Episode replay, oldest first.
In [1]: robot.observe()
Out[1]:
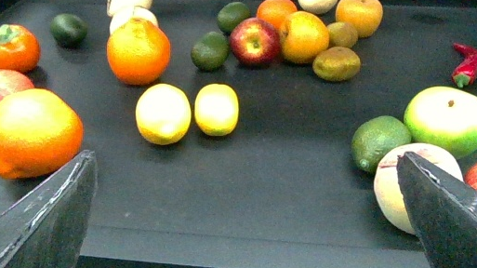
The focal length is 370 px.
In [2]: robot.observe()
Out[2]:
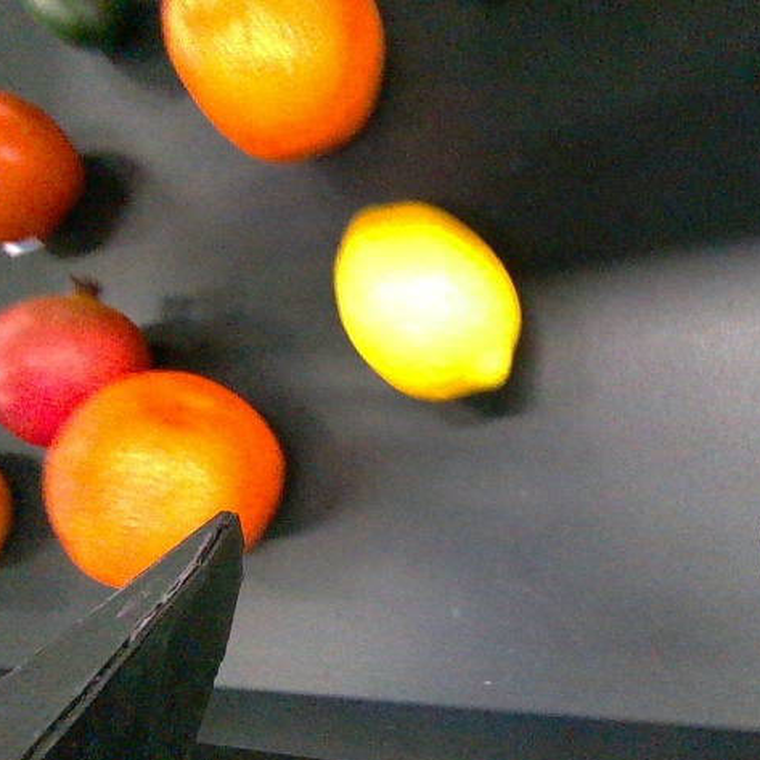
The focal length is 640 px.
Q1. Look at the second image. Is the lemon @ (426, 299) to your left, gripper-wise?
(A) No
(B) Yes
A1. B

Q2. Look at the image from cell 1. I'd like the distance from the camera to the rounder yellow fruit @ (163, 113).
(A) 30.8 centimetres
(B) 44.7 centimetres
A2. B

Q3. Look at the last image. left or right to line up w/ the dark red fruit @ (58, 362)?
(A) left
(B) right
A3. A

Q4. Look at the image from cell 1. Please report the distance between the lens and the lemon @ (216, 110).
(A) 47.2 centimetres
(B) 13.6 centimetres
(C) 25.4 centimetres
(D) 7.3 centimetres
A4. A

